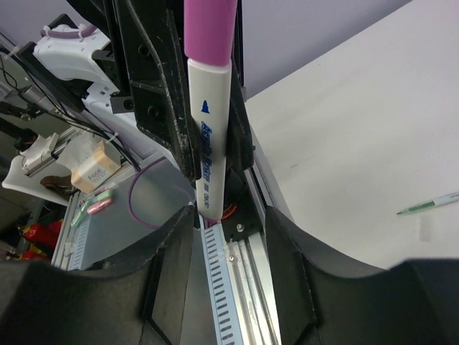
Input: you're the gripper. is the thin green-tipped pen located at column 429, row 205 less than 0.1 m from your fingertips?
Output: No
